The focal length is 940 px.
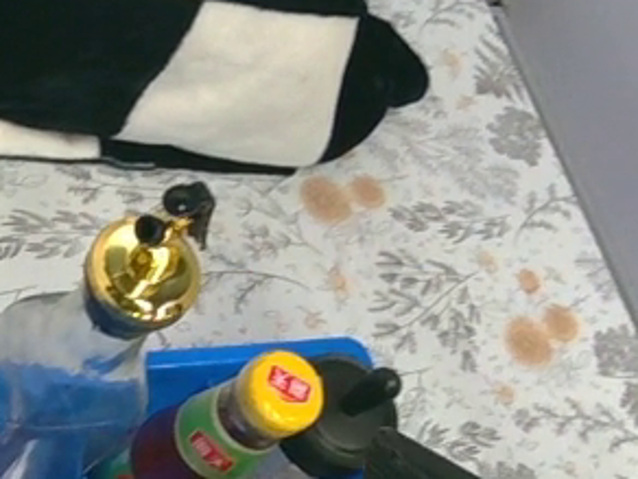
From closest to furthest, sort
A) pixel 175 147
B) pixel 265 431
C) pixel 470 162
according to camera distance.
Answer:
pixel 265 431, pixel 175 147, pixel 470 162

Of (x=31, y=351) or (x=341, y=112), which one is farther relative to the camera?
(x=341, y=112)

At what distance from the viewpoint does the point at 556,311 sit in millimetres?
762

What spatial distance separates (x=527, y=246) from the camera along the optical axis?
0.785 m

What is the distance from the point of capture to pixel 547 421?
2.307ft

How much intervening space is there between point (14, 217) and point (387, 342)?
0.268m

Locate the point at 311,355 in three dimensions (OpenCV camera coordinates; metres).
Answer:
(-0.006, 0.063, 0.521)

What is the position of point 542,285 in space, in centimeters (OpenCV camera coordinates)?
(16.5, 3.7, 77.0)

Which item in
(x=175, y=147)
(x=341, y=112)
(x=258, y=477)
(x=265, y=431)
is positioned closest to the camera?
(x=265, y=431)

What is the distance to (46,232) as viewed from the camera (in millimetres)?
575

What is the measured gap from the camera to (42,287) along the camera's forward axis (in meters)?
0.555

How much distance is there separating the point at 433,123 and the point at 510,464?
0.282 metres

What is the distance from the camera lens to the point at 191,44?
55.3 cm

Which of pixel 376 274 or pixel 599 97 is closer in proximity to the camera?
pixel 376 274

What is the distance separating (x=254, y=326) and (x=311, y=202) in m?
0.119

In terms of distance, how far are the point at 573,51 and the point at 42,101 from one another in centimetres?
54.4

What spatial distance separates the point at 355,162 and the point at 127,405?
16.98 inches

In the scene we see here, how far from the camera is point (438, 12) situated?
2.888 ft

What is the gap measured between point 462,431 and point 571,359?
0.128m

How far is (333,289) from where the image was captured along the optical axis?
66.7cm

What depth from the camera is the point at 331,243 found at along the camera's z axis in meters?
0.687

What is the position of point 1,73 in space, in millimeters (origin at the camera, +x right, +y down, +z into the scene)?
(-182, -97, 526)

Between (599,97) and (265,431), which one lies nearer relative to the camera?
(265,431)
